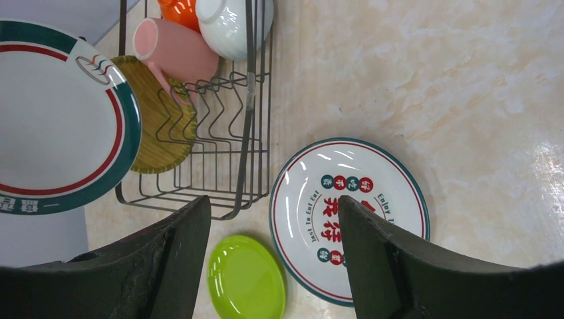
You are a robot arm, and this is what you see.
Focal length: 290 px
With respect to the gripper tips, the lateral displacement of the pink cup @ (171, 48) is 14.8 cm to the left.
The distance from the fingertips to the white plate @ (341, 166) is 23.3 cm.
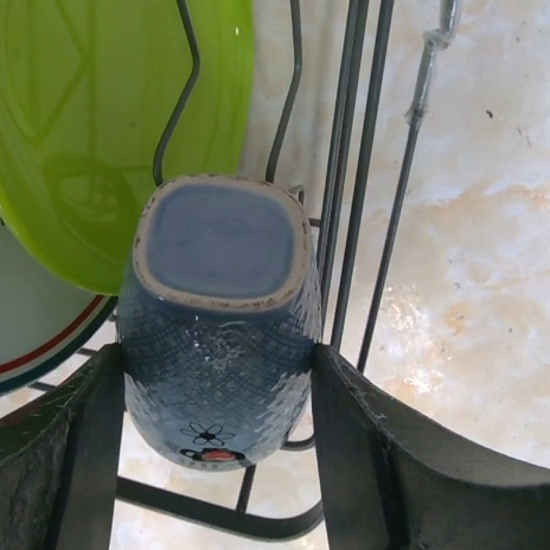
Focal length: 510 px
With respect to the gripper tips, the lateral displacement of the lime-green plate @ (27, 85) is 4.8 cm to the left.
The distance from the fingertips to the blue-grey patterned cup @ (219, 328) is 3.1 cm.
